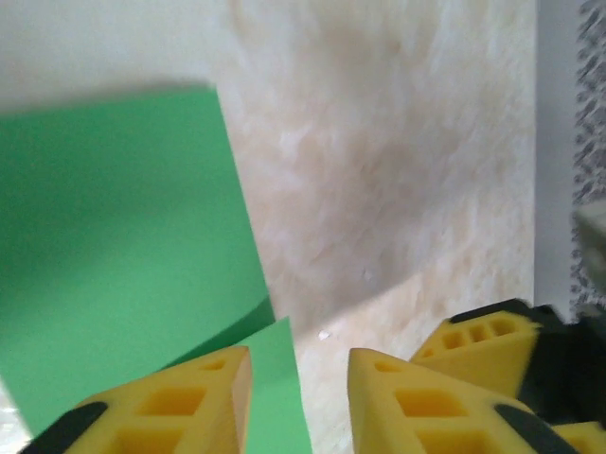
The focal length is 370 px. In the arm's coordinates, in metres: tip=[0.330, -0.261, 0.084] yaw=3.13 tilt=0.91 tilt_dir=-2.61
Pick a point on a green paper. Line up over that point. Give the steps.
Green paper: pixel (131, 267)
Where the gripper would land: (164, 315)
Error right in the picture ~ -0.012 m
Error up in the picture ~ 0.020 m
Picture right, in the arm's axes = (cos(yaw), sin(yaw)) = (cos(3.13), sin(3.13)) = (-1.000, 0.012)
Picture up, in the arm's axes = (-sin(yaw), cos(yaw)) = (-0.012, -1.000)
Move = error right * picture right + error up * picture up = -0.012 * (-1.000, 0.012) + 0.020 * (-0.012, -1.000) = (0.012, -0.020) m
Goal = tip + move = (0.330, -0.261) + (0.012, -0.020) = (0.342, -0.281) m
Distance to move = sqrt(0.012**2 + (-0.020)**2) = 0.023 m
Lined up to begin with (within 0.02 m)? 0.023 >= 0.02, so no
